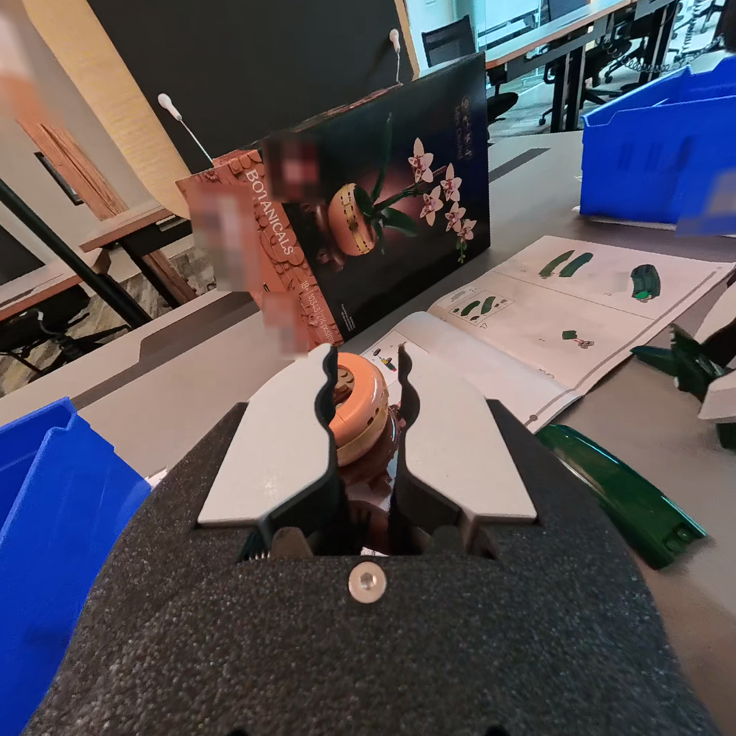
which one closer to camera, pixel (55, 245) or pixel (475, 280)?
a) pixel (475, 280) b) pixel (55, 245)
a)

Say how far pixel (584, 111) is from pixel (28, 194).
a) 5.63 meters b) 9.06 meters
a)

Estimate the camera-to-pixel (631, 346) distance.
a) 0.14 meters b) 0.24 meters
b)

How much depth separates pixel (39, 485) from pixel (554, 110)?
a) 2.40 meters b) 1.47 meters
a)

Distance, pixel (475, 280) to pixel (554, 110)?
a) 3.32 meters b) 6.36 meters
a)

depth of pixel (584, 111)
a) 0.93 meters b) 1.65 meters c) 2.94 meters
c)

